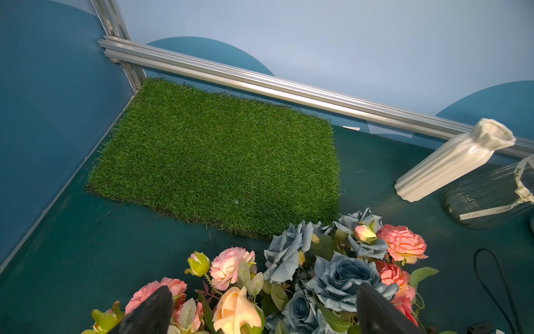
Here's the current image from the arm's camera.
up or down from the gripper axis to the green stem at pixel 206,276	down
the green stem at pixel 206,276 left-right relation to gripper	left
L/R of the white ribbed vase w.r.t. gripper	right
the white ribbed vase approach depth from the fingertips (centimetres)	22.2
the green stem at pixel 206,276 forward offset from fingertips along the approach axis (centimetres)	11.4
